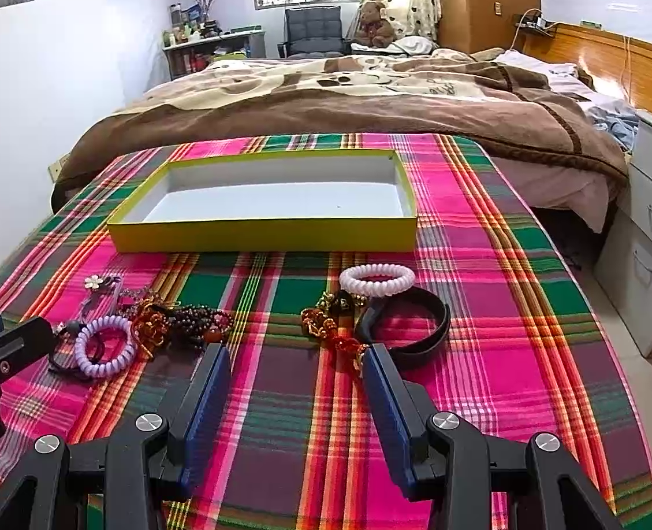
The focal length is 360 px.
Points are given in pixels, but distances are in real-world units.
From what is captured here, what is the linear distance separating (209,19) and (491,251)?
3211 millimetres

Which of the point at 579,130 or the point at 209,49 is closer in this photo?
the point at 579,130

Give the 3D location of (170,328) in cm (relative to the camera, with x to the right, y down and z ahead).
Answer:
(-10.1, 4.2, 21.5)

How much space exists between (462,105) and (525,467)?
3.349ft

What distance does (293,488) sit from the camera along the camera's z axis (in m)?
0.15

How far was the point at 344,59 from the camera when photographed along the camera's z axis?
141.2cm

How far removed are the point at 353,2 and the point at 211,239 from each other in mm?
3016

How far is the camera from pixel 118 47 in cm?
169.2

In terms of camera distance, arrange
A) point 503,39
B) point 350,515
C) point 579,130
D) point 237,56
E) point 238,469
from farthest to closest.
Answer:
point 237,56, point 503,39, point 579,130, point 238,469, point 350,515

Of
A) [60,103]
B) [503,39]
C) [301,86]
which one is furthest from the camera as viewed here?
[503,39]

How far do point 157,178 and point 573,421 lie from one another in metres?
0.46

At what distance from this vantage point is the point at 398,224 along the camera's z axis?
0.27 m

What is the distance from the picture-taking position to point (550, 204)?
817 mm

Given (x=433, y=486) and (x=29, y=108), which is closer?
(x=433, y=486)

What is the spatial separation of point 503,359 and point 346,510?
0.13m

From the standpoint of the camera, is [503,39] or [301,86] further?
[503,39]

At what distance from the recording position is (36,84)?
3.670ft

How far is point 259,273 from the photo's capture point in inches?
10.91

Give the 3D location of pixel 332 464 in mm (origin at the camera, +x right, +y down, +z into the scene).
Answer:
(5, 99, 157)

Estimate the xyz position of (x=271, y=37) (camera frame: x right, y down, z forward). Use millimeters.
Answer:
(-429, -1950, 2576)

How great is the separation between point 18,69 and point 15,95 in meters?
0.14

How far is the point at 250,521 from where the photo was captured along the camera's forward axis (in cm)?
13.2

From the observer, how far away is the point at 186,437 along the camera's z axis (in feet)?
0.23
